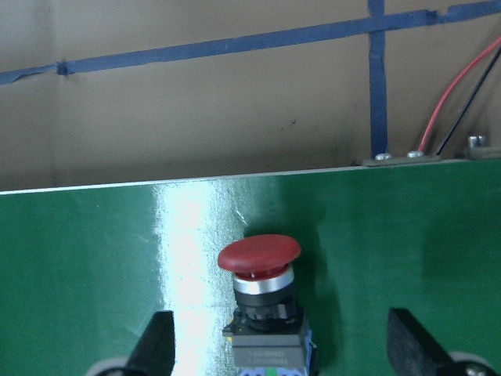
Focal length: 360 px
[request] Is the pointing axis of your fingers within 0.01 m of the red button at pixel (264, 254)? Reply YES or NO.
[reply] NO.
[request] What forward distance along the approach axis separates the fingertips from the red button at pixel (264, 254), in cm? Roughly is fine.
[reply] 1
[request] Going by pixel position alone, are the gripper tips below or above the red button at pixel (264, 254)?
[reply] Below.
